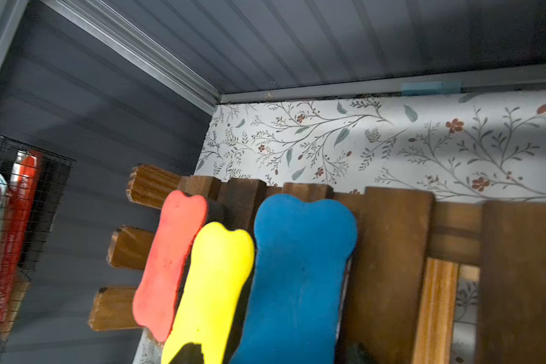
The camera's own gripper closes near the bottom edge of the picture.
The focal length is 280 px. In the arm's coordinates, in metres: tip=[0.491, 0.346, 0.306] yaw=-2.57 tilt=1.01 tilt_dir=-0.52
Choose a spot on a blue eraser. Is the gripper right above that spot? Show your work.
Blue eraser: at (294, 299)
Going straight down, the gripper lands at: (276, 358)
Error right in the image ≈ 0.008 m
Error up in the image ≈ 0.018 m
Image right, in the arm's axes = (cos(yaw), sin(yaw)) = (cos(-2.57), sin(-2.57)) = (-0.841, -0.541)
Image up, in the arm's axes = (-sin(yaw), cos(yaw)) = (0.541, -0.841)
Move = error right * image right + error up * image up = 0.008 * (-0.841, -0.541) + 0.018 * (0.541, -0.841) = (0.003, -0.019) m
New position = tip + move = (0.491, 0.346) + (0.003, -0.019) = (0.494, 0.327) m
Distance to move = sqrt(0.003^2 + (-0.019)^2) = 0.019 m
Lined up (within 0.02 m)? 0.019 < 0.02, so yes
